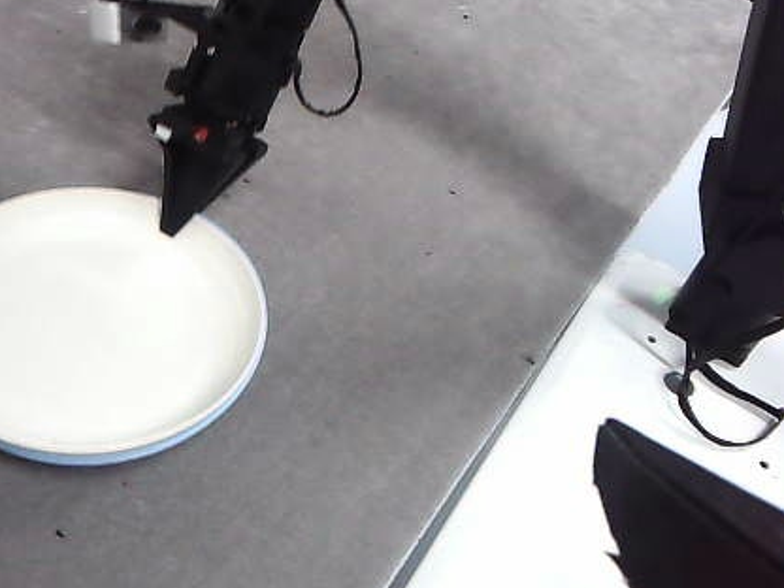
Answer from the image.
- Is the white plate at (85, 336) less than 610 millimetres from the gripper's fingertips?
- Yes.
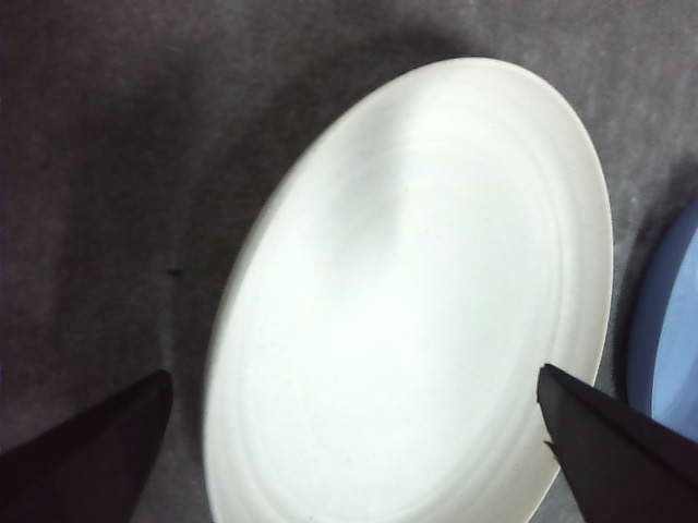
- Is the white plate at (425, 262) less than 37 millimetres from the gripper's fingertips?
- No.
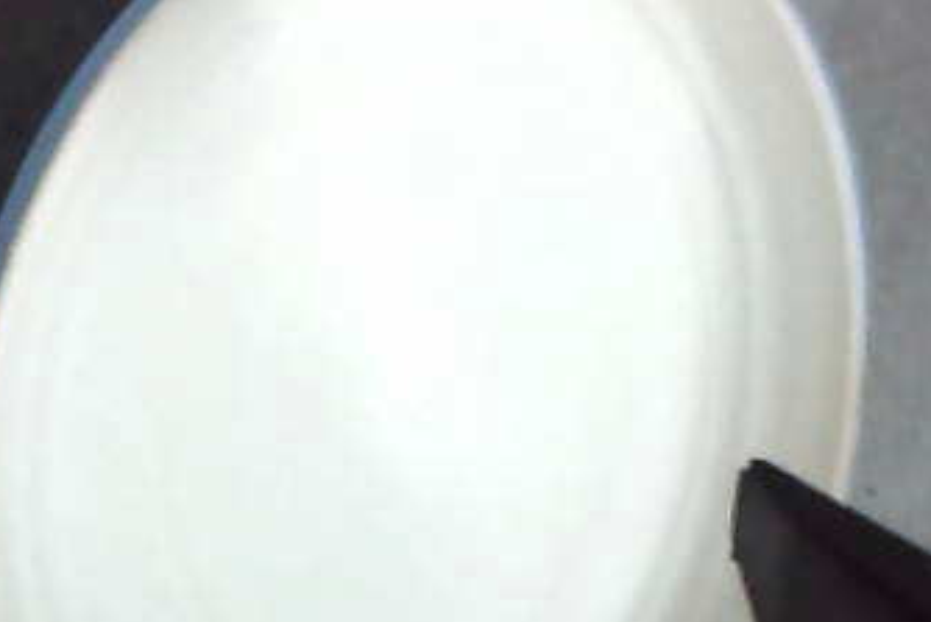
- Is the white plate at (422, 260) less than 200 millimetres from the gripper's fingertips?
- Yes.
